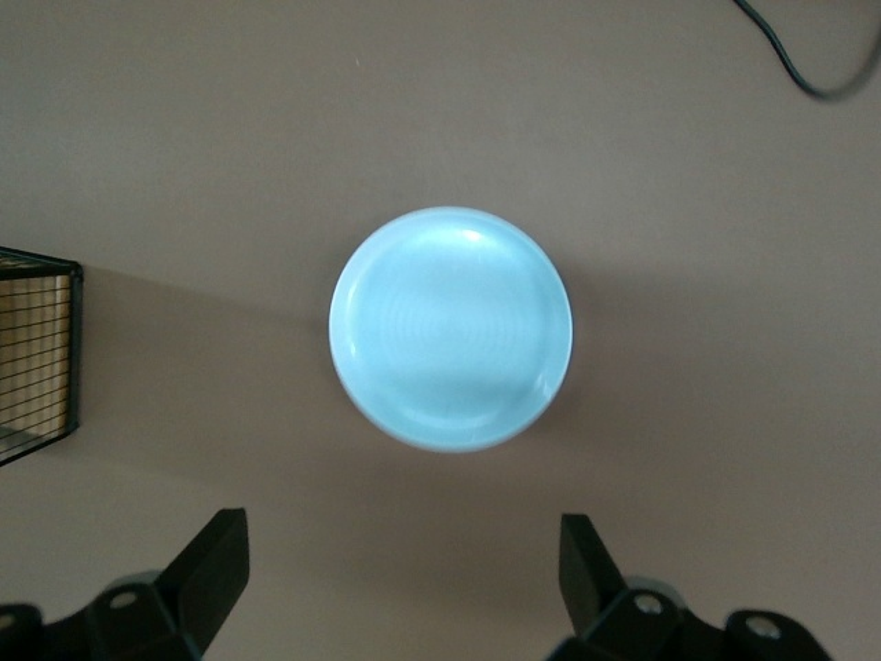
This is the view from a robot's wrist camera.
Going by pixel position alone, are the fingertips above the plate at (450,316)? no
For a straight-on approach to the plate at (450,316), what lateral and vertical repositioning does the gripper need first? 1.8 centimetres right and 4.3 centimetres up
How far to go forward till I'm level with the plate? approximately 25.6 centimetres
